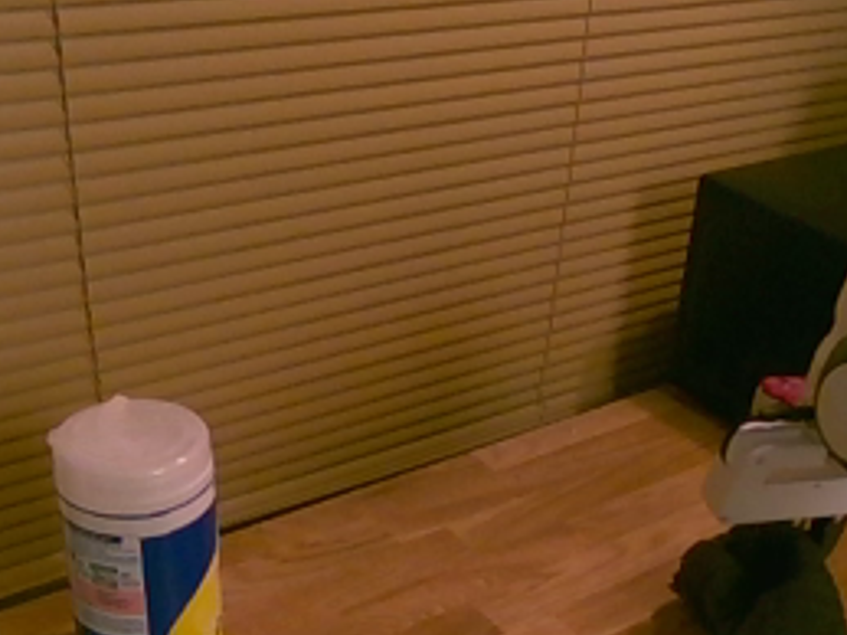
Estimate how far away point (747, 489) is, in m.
0.952
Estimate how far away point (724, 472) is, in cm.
95.5
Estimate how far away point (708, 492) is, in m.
0.975
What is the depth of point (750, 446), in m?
0.936
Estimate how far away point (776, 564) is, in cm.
104.3
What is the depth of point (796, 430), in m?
0.947
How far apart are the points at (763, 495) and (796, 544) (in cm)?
8.4
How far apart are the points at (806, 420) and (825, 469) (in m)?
0.049
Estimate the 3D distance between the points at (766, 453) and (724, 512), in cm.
5.7
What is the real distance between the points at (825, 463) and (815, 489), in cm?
2.5
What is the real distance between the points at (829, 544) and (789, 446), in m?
0.136
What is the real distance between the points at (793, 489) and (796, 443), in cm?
4.3
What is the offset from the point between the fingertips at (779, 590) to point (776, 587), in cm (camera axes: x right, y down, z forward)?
-0.8, -0.4, -2.3
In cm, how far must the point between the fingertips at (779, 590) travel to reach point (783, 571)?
4.0
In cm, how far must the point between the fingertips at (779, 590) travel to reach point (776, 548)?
5.8
